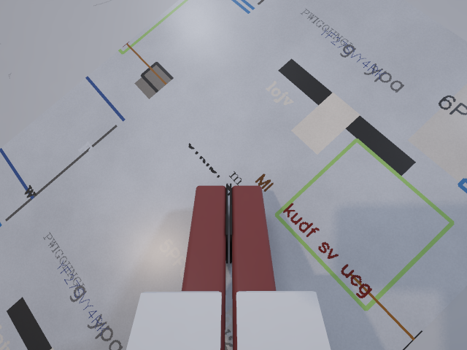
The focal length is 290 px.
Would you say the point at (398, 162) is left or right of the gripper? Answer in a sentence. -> I'm going with right.
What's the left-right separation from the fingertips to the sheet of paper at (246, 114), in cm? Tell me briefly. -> 1.0 cm to the right, more or less.
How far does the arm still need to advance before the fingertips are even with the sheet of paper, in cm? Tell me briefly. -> 4.0 cm.
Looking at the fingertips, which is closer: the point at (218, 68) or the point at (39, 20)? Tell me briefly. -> closer: the point at (218, 68)
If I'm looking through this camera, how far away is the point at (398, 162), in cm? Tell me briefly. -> 13.6 cm or so.
